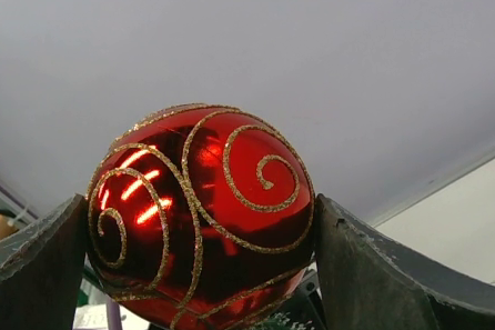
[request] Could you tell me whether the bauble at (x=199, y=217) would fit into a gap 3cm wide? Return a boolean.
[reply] False
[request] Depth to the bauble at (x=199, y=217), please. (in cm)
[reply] 11.4cm.
